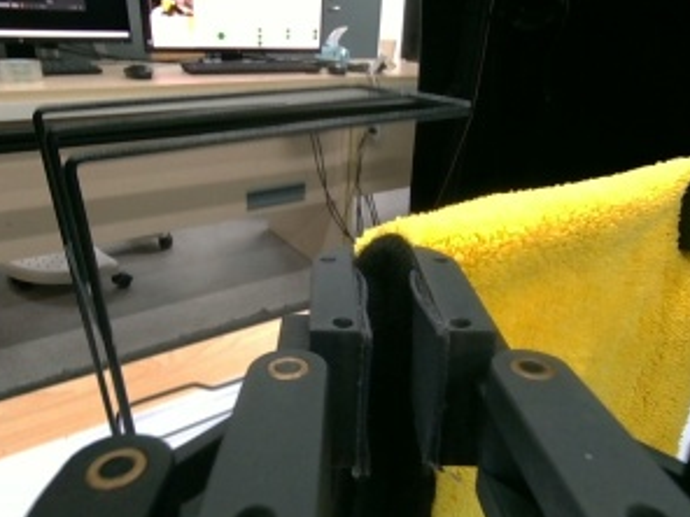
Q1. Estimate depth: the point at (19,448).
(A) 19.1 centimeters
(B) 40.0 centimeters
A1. B

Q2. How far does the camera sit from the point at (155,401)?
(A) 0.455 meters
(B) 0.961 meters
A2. A

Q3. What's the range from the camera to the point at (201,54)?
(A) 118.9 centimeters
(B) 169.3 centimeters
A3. B

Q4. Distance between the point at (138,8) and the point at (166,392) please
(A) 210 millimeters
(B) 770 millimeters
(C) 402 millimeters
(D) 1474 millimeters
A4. D

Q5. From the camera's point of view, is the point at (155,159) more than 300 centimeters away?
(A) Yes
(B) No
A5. B

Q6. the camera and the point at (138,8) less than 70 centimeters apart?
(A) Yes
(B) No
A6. B

